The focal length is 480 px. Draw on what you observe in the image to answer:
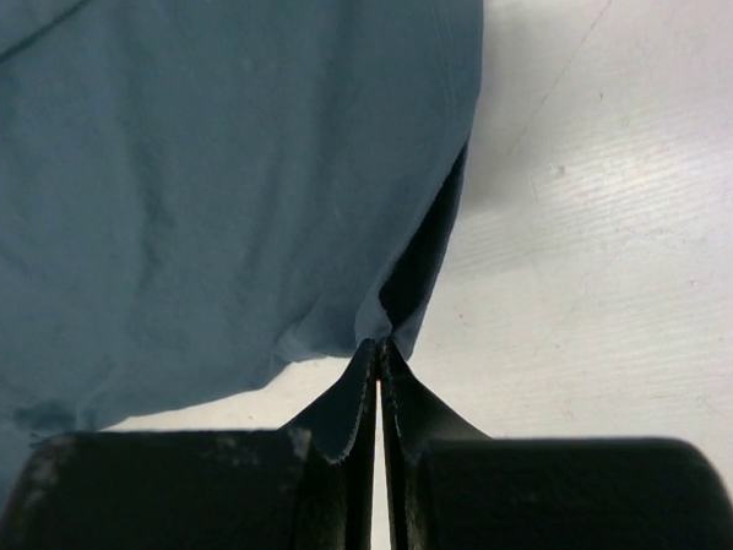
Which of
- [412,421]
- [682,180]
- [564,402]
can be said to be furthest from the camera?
[564,402]

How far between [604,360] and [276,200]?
175 mm

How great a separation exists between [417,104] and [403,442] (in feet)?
0.510

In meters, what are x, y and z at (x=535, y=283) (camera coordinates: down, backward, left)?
(0.004, -0.218, -0.077)

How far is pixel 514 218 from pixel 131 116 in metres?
0.182

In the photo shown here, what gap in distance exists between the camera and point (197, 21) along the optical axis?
7.94 inches

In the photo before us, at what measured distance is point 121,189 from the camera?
248mm

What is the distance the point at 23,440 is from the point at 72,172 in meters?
0.246

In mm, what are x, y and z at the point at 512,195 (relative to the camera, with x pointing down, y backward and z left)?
(-34, -204, -63)

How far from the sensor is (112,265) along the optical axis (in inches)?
10.78

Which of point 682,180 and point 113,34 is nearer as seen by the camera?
point 682,180

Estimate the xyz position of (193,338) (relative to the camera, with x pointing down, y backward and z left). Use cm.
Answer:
(3.7, -28.4, 10.1)

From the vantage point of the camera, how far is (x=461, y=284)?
0.228 metres

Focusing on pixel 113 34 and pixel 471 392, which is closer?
pixel 113 34

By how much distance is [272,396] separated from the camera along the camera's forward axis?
0.292 meters

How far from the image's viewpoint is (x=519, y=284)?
221 mm

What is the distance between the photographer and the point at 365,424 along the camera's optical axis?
0.084 metres

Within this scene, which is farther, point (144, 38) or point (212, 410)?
point (212, 410)

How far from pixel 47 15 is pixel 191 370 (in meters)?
0.192

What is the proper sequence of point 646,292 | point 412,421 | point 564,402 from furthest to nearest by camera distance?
point 564,402 > point 646,292 > point 412,421

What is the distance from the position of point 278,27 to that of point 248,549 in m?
0.204

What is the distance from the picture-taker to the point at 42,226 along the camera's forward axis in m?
0.271

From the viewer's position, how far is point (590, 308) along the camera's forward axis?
0.217 m
